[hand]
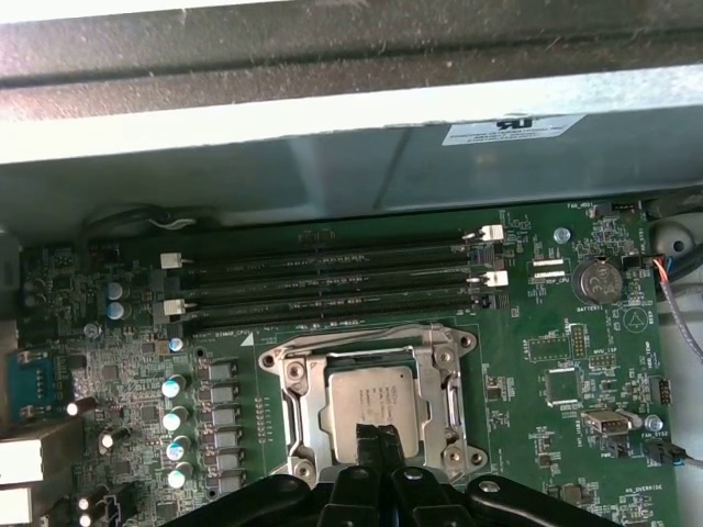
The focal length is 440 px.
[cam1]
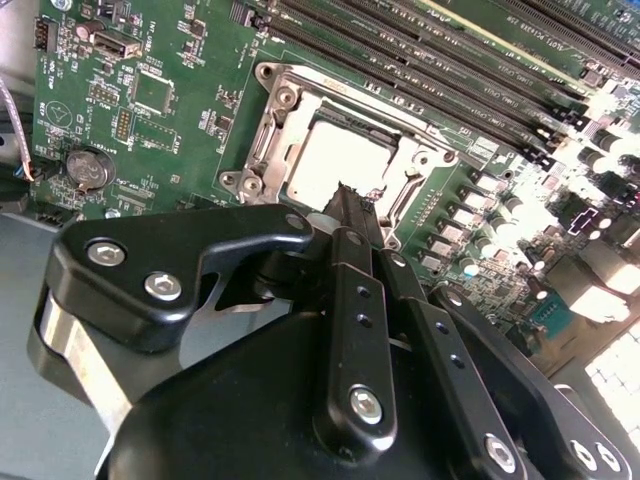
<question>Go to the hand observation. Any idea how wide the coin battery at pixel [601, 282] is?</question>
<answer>23 mm.</answer>
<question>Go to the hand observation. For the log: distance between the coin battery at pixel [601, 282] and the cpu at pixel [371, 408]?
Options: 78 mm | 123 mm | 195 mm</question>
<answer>123 mm</answer>
